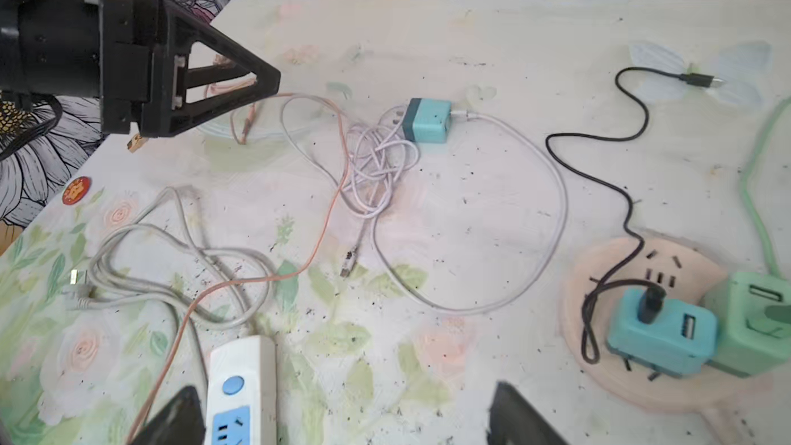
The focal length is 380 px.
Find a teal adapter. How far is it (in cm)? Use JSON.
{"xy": [664, 331], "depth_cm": 19.8}
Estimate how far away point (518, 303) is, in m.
0.302
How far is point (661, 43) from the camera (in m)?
0.385
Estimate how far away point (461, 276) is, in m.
0.329
